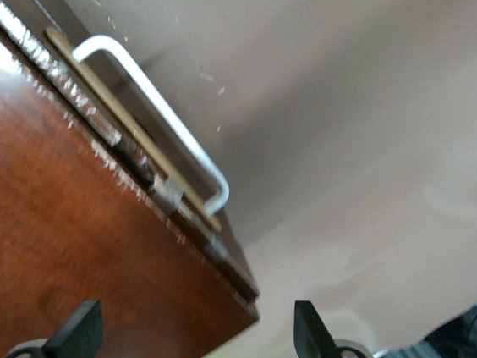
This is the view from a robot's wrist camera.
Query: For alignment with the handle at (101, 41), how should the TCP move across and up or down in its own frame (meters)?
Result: left by 0.073, then up by 0.156
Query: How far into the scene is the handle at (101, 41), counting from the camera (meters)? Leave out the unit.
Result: 0.229
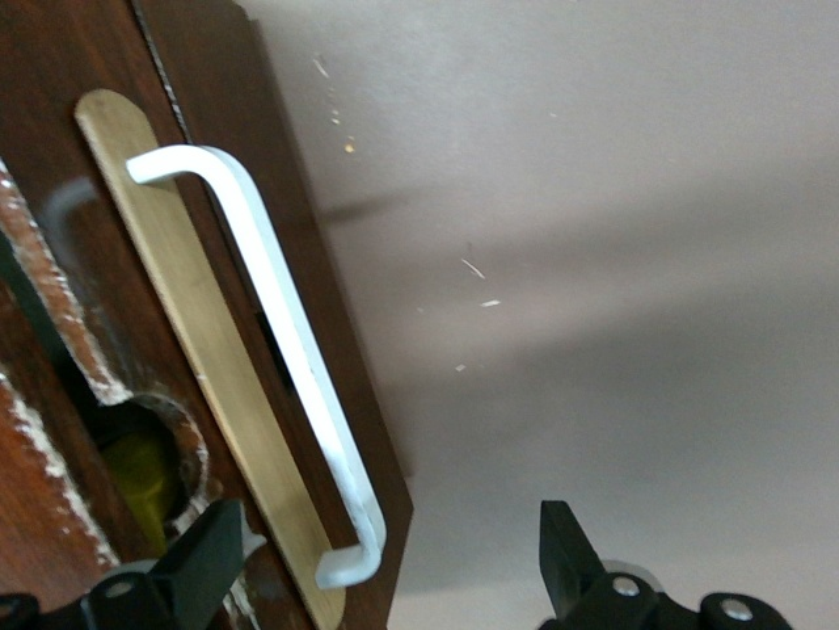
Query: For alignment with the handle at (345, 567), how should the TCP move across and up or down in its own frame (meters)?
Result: left by 0.020, then down by 0.035
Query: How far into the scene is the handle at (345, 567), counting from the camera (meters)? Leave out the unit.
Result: 0.194
